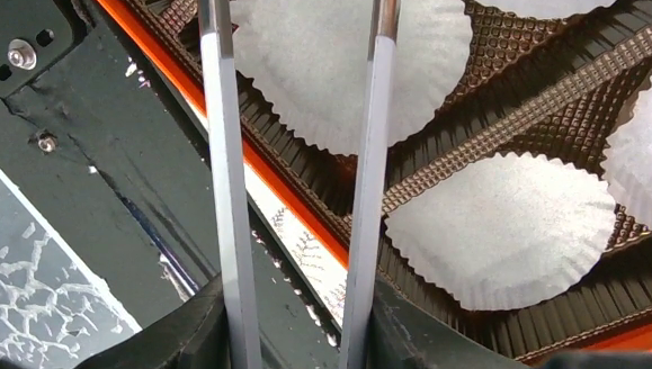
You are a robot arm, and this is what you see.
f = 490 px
Question: What's the distance to the surface at [478, 216] from the camera position? Use centimeters.
Answer: 23.1 centimeters

Question: Figure out whether the surface at [644, 331] or the surface at [36, 358] is nearer the camera.
Answer: The surface at [644, 331]

Question: The surface at [532, 21] is how far from the camera? Use centimeters.
Answer: 18.9 centimeters

